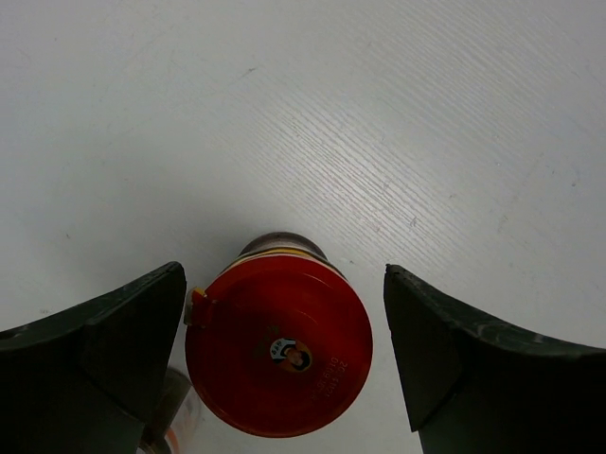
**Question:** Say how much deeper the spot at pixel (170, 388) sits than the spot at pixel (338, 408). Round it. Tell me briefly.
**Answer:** Looks like 11cm.

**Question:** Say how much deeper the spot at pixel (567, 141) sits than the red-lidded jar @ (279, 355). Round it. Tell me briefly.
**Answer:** Looks like 14cm.

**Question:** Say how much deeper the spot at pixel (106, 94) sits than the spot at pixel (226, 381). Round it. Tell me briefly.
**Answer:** Looks like 12cm.

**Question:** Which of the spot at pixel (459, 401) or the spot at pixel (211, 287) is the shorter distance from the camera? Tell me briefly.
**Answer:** The nearer one is the spot at pixel (459, 401).

